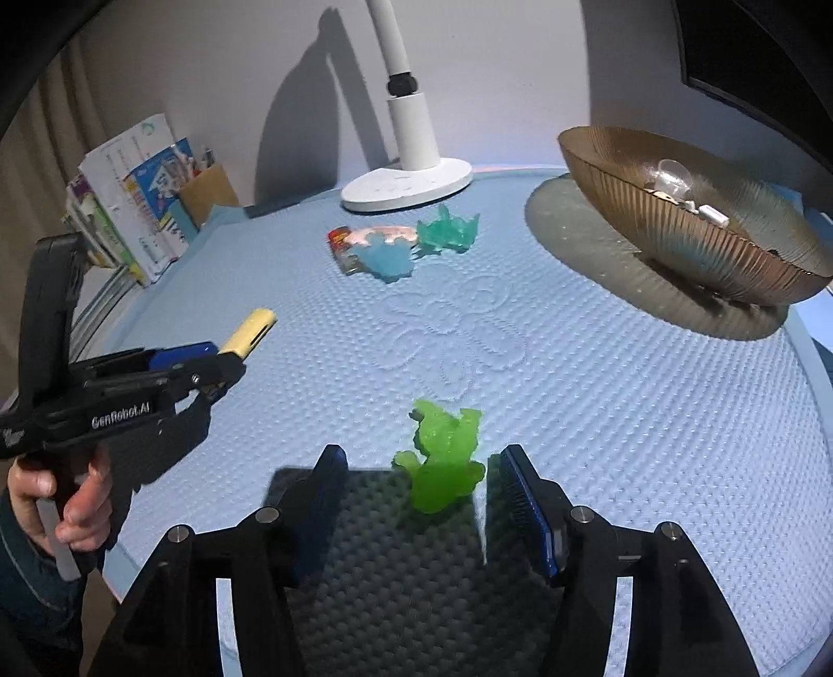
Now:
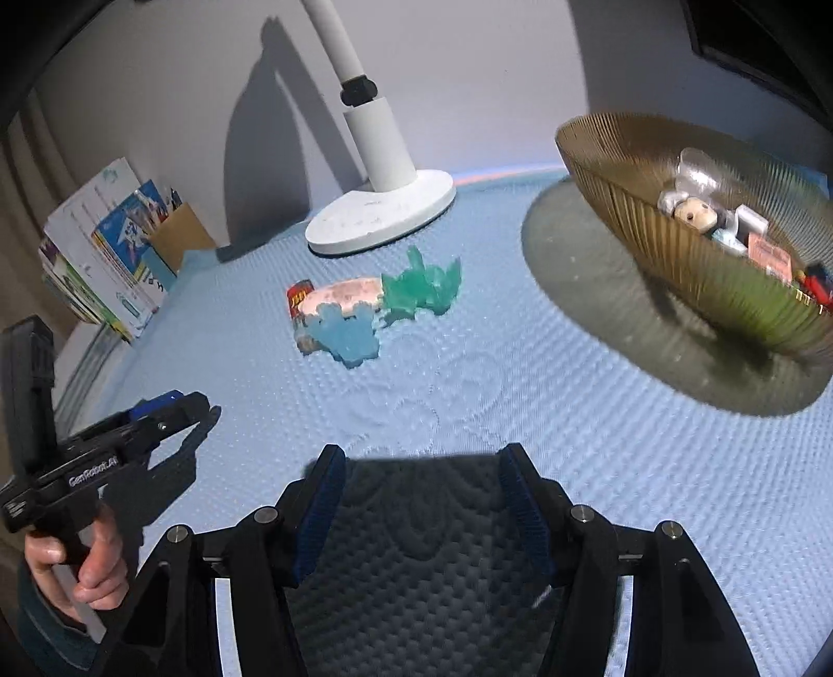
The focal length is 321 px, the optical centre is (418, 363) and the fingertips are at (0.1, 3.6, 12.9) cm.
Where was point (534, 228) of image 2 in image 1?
[535, 205]
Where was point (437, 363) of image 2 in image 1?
[459, 280]
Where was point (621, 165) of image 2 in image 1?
[611, 165]
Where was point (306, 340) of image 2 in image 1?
[353, 259]
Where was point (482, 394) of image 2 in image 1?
[494, 298]
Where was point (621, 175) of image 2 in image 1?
[612, 169]
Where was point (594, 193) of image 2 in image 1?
[590, 178]
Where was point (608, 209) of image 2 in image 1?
[601, 190]
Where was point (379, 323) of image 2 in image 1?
[412, 256]
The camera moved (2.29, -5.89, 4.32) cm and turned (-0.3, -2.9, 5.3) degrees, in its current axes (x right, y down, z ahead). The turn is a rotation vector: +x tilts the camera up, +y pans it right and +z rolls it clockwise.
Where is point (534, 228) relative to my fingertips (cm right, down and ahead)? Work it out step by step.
Same point in image 1: (535, 205)
Lens distortion: too large to triangulate
Depth ≈ 20.9 cm
Right of the camera ≈ 8.5 cm
Down from the camera ≈ -9.9 cm
From the fingertips = (right, down, depth) − fingertips = (8.5, -9.9, 20.9) − (0.1, 3.6, 12.9) = (8.4, -13.5, 8.0) cm
Between the fingers? no
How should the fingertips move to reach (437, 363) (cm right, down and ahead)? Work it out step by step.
Same point in image 1: (459, 280)
Lens distortion: small
Without the rotation = (459, 280) rotated by (0.3, 2.9, -5.3) degrees = (468, 273)
Parallax in y = 273 − 363 = -90 px
Pixels from centre = 273 − 363 = -90 px
Depth = (focal length × move down − pixels from centre × move ahead) / parallax = (321 × (-5.89) − (-90) × 4.32) / (-90) = (-1890.69 − (-388.8)) / (-90) = -1501.89 / (-90) = 16.7 cm
Right of the camera = (x − centre x) × depth / focal length = (437 − 418) × 16.7 / 321 = 1.0 cm
Down from the camera = (y − centre y) × depth / focal length = (363 − 363) × 16.7 / 321 = 0.0 cm
From the fingertips = (right, down, depth) − fingertips = (1.0, 0.0, 16.7) − (0.1, 3.6, 12.9) = (0.9, -3.6, 3.8) cm
Between the fingers? no
